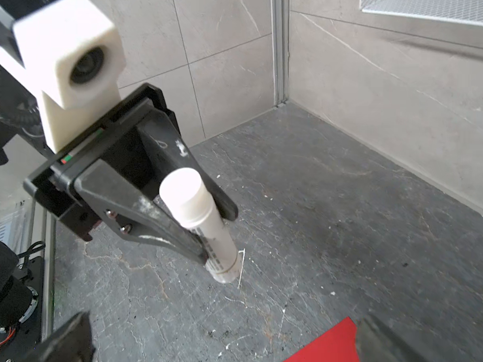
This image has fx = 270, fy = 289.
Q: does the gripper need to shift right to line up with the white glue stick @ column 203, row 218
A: no
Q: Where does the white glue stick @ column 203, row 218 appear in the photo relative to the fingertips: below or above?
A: above
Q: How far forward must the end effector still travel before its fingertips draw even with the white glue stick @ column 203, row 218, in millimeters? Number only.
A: 56
